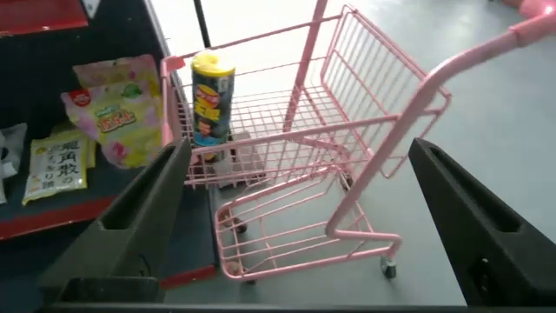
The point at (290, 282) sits 99 cm from the camera.
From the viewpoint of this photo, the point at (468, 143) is 142 cm away.
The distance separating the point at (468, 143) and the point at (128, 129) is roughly 152 cm.
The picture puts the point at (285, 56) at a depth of 205 cm.
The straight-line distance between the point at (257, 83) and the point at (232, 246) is 118 cm.
